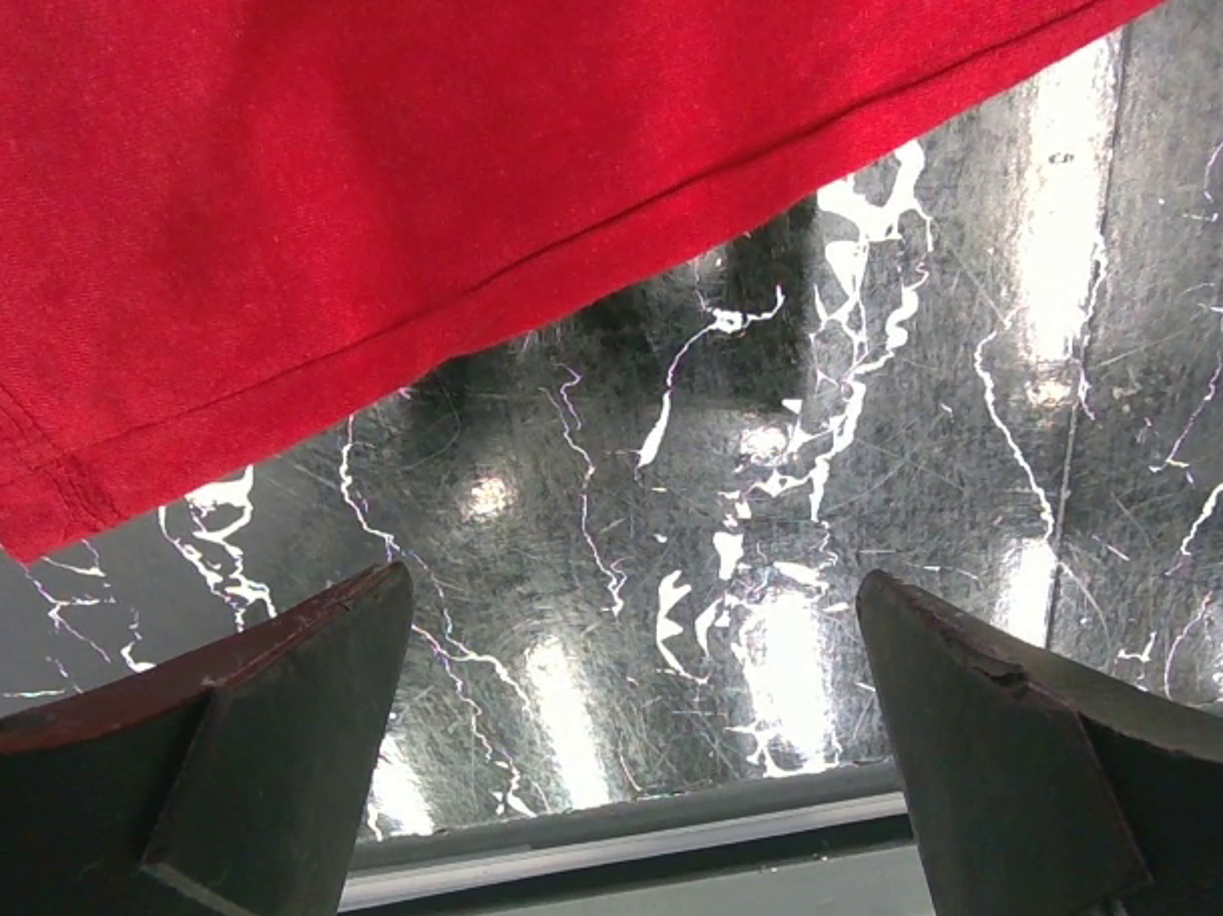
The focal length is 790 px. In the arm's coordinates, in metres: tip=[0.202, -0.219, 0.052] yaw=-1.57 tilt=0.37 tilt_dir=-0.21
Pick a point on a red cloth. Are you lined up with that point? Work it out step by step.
Red cloth: pixel (274, 205)
Where the gripper would land: (623, 483)
Gap right in the image: about -0.066 m
Gap up in the image: about 0.065 m
Image right, in the arm's axes = (cos(yaw), sin(yaw)) = (cos(-1.57), sin(-1.57)) = (0.001, -1.000)
Image up, in the arm's axes = (-sin(yaw), cos(yaw)) = (1.000, 0.001)
Move = gap right * image right + gap up * image up = -0.066 * (0.001, -1.000) + 0.065 * (1.000, 0.001) = (0.065, 0.066) m
New position = tip + move = (0.202, -0.219) + (0.065, 0.066) = (0.267, -0.153) m
Length of the move = sqrt(0.065^2 + 0.066^2) = 0.093 m
Lined up (within 0.02 m)? 0.093 >= 0.02, so no
